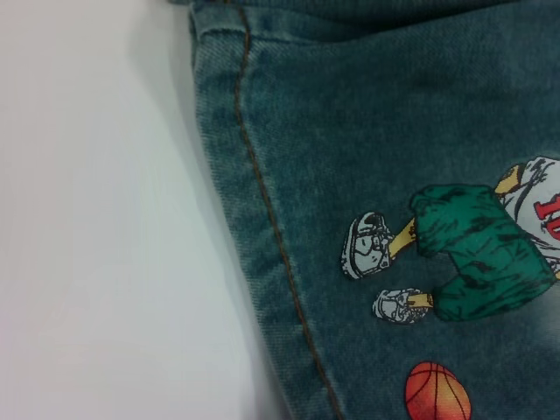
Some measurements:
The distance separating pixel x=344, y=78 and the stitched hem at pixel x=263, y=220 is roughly 2.2 inches.
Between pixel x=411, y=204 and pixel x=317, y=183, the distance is 1.4 inches.
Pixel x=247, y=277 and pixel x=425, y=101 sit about 3.5 inches from each other.
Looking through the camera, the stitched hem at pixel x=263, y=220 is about 6.8 inches away.
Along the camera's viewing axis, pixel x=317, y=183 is 7.0 inches out.
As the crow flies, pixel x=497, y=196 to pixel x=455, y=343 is 2.3 inches.
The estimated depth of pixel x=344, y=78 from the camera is 7.1 inches.
